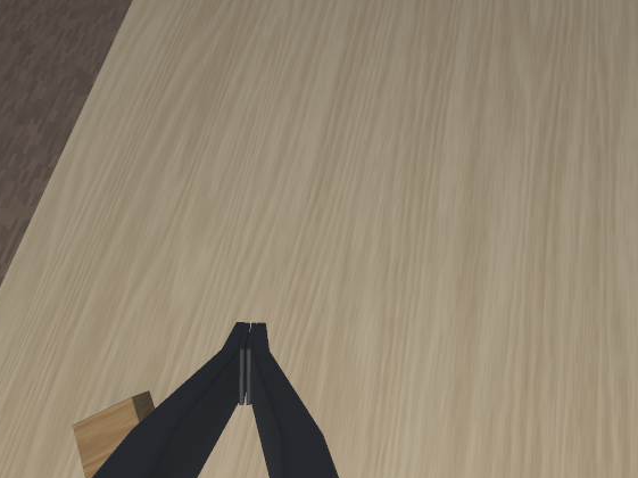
[request] Should the gripper go up or down in the onboard camera view so it's aimed squarely at the block @ 108,430?
[reply] down
[request] How far away is the spot at 188,354 from the hand's fingertips (cm)? Just the number.
[reply] 15.4
[request] Which way is the block @ 108,430 from the fingertips, left or right, and how far (cm)? Just the number. Use signs: + is right.
[reply] -10.4
[request] Moving forward 57 cm along where it's aimed, does the hand stay short of the spot at 387,16? (Y/N)
[reply] N
